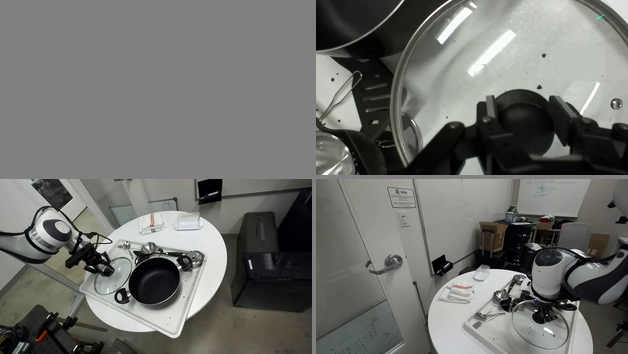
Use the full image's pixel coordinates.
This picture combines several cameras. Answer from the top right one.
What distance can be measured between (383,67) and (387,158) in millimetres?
124

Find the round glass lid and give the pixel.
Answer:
[523, 63]

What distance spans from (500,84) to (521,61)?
0.136 feet

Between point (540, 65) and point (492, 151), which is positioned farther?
point (540, 65)

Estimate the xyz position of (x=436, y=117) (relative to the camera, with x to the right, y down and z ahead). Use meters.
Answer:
(-0.050, 0.043, 0.303)

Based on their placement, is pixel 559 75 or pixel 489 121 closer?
pixel 489 121

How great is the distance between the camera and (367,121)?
28.2 cm

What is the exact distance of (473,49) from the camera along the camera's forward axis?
11.40 inches

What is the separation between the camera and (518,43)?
10.84 inches

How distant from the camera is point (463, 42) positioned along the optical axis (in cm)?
29.3

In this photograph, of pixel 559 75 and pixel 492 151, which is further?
pixel 559 75

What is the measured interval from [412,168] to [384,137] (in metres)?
0.229

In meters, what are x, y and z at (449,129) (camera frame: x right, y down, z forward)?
(-0.012, 0.023, 0.115)

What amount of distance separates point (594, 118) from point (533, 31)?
0.134 metres

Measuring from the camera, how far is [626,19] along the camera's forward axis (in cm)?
24.5

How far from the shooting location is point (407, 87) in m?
0.313

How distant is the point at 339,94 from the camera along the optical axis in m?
0.338

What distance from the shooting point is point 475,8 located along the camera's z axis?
0.948ft
